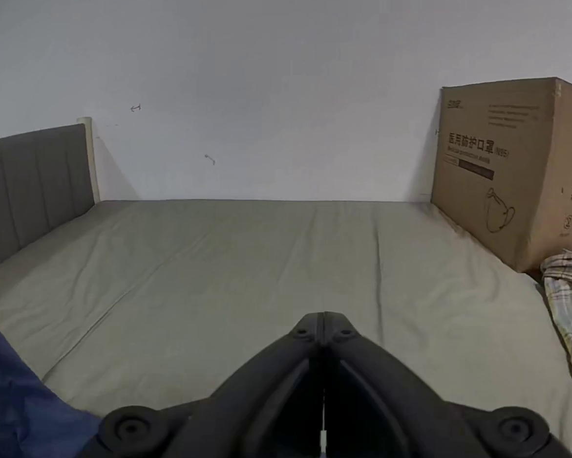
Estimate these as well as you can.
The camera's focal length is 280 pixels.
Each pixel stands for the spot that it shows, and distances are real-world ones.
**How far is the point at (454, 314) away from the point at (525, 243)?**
That's roughly 31.2 cm.

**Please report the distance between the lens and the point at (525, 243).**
The point at (525, 243) sits about 50.9 cm away.

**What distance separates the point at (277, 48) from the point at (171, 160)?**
Roughly 60.2 cm.

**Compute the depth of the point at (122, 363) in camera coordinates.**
35.2 cm or so.

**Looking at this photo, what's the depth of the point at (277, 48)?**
Maybe 87.8 cm.

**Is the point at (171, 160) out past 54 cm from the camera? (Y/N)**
Y.

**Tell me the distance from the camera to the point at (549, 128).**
Looks like 39.7 cm.

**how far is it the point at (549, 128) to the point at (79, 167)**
They're about 157.1 cm apart.

